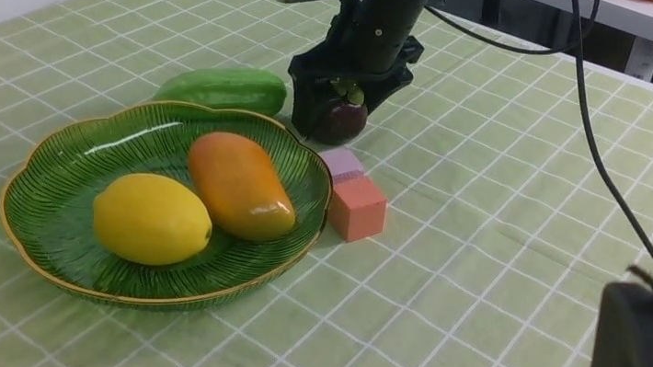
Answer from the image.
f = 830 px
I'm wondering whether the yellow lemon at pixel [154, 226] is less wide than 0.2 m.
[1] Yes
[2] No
[1]
